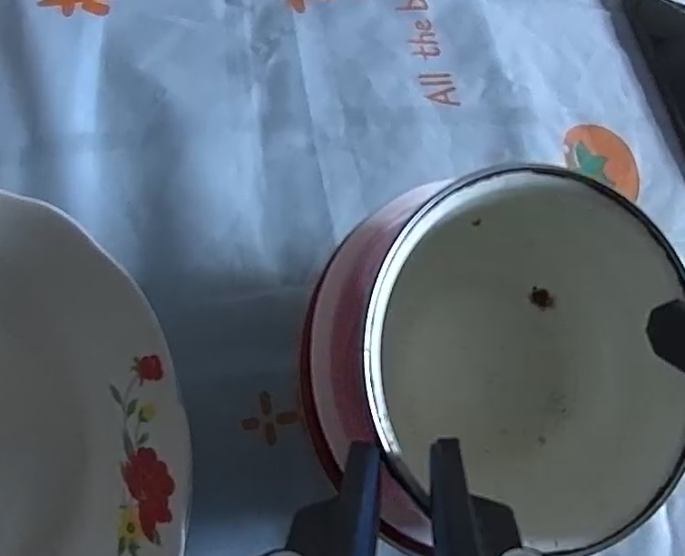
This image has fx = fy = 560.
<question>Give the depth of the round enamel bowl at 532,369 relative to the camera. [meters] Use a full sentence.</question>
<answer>The round enamel bowl at 532,369 sits 0.176m from the camera.</answer>
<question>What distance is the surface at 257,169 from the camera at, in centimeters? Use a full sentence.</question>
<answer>The surface at 257,169 lies at roughly 23.6cm from the camera.</answer>
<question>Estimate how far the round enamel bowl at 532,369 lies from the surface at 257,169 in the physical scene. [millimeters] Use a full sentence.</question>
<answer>The segment joining the surface at 257,169 and the round enamel bowl at 532,369 has a length of 141mm.</answer>
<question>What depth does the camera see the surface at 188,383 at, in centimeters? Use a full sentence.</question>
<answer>The estimated depth of the surface at 188,383 from the camera is 20.6cm.</answer>
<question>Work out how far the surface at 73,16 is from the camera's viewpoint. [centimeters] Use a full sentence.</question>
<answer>The distance from the camera to the surface at 73,16 is 24.1cm.</answer>
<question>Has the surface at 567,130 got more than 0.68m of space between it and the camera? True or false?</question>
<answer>False.</answer>
